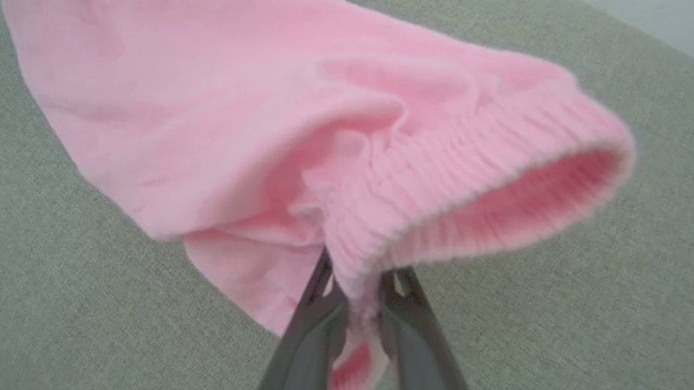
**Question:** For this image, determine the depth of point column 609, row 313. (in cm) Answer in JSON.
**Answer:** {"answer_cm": 17.8}

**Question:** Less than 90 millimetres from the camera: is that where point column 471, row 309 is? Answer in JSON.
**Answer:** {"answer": false}

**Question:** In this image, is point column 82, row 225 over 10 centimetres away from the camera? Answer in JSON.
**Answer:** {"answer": true}

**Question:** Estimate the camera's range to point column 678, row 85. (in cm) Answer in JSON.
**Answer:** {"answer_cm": 25.4}

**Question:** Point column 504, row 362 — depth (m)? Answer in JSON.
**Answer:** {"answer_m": 0.172}

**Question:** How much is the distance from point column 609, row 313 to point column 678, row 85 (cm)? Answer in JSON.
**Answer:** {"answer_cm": 19.5}

